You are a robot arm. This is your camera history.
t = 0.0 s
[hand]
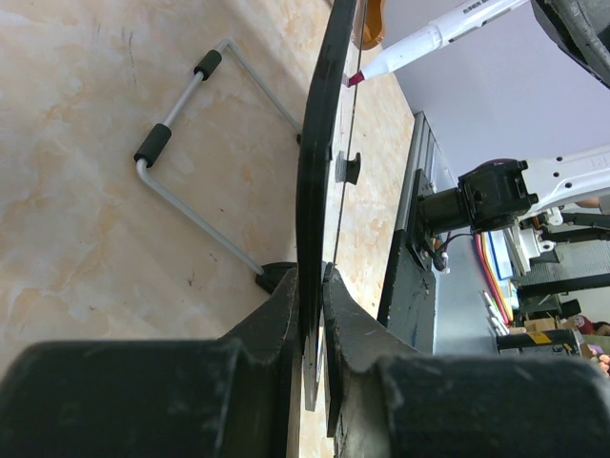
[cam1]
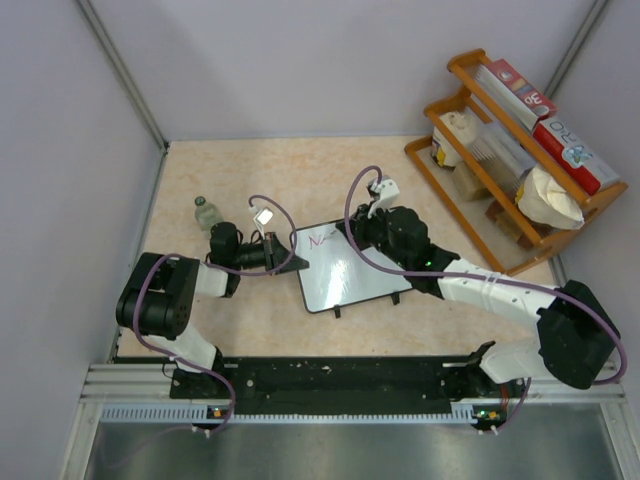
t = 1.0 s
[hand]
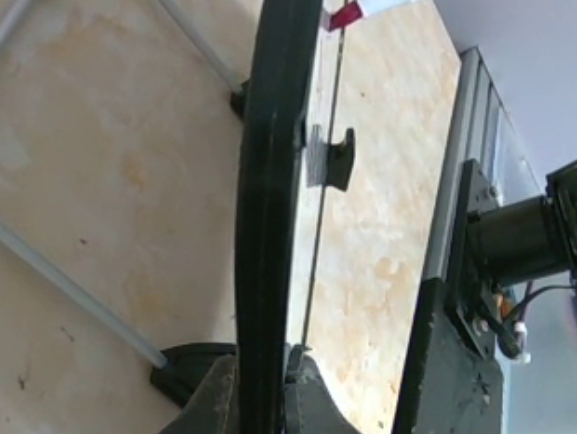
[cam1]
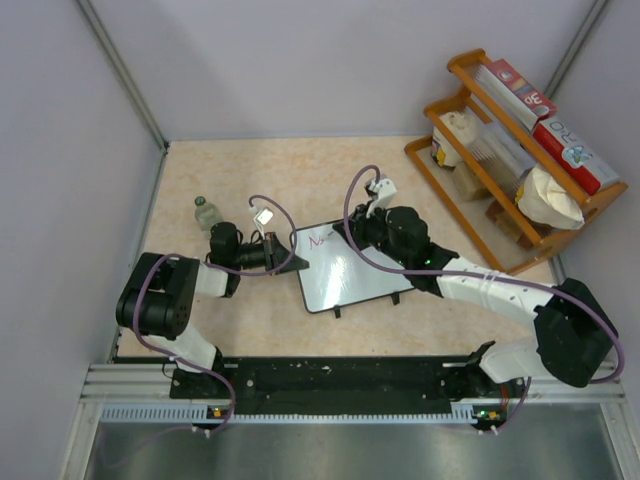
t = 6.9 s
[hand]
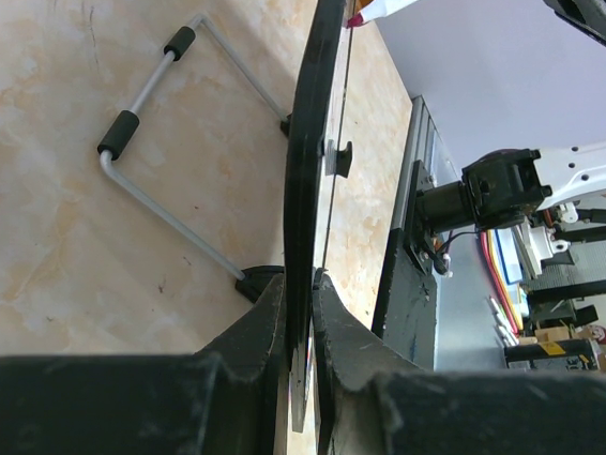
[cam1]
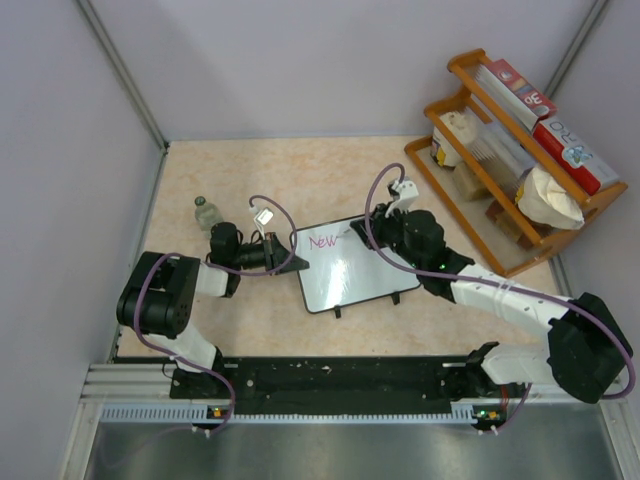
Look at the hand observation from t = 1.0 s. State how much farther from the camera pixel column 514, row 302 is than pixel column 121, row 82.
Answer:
Around 33.7 centimeters deeper.
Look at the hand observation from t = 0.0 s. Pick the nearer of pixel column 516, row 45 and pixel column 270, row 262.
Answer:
Closer: pixel column 270, row 262
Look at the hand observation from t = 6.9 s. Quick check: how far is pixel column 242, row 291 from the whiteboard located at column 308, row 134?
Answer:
They're about 18.8 centimeters apart.
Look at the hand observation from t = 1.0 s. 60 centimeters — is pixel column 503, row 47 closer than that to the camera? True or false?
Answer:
False.
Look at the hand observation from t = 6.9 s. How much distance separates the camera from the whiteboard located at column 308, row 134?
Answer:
About 7.8 centimeters from the camera.
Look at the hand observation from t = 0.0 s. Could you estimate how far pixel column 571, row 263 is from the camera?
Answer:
162.2 centimeters from the camera.
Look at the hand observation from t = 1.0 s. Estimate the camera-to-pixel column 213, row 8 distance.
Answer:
Roughly 35.9 centimeters from the viewpoint.
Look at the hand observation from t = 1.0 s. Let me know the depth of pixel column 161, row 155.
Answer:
Roughly 29.1 centimeters.
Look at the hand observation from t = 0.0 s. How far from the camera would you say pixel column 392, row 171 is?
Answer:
The camera is 54.4 centimeters from pixel column 392, row 171.
